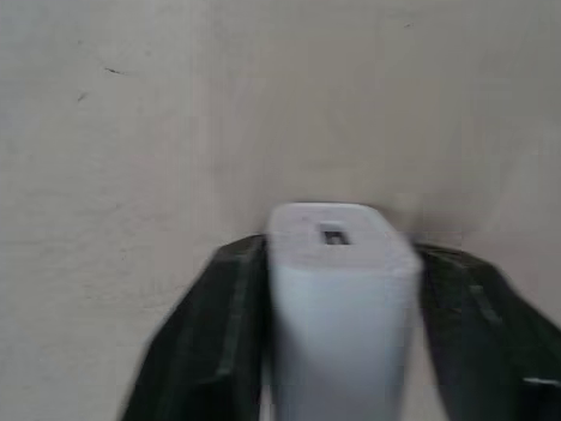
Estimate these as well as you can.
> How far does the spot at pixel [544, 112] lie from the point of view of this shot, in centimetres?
9.3 cm.
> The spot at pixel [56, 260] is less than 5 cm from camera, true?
No.
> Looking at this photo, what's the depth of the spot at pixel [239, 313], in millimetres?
70 mm.
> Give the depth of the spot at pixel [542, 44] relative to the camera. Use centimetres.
8.9 cm.
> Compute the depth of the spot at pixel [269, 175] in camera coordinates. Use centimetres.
10.0 cm.
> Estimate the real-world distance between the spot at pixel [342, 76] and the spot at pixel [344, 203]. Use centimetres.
2.7 cm.
